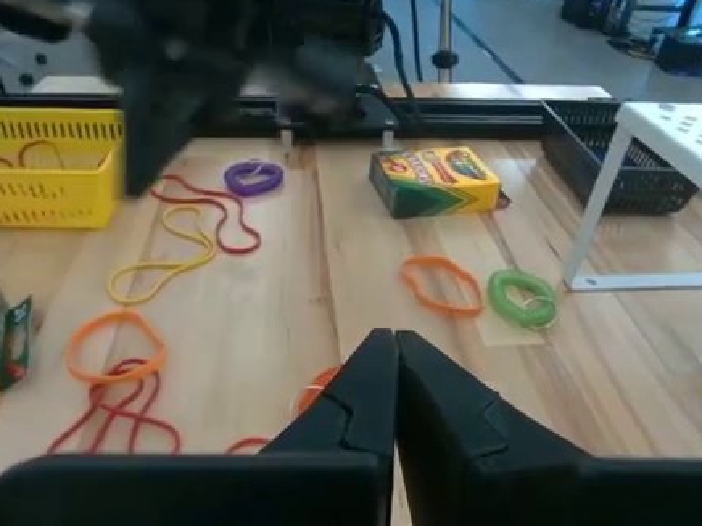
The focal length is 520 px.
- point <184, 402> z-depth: 28.7 cm
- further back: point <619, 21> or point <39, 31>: point <619, 21>
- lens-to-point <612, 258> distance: 41.8 cm
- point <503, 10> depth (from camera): 452.5 cm
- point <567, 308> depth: 36.7 cm
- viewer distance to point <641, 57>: 368.4 cm
